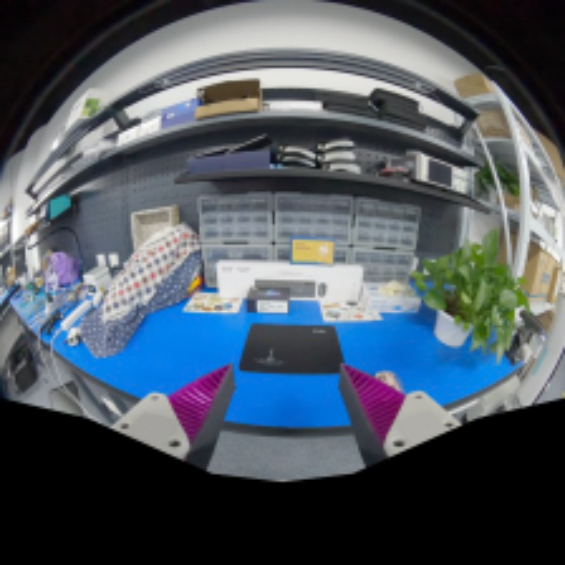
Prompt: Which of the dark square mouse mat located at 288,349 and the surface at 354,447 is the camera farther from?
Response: surface at 354,447

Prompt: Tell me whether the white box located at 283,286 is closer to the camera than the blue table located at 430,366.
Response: nope

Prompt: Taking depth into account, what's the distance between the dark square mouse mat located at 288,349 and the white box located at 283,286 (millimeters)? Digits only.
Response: 287

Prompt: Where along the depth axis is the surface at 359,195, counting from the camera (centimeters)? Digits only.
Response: 87.4

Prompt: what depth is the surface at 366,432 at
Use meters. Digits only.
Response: 0.079

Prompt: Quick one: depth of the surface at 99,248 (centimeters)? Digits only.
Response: 105.0

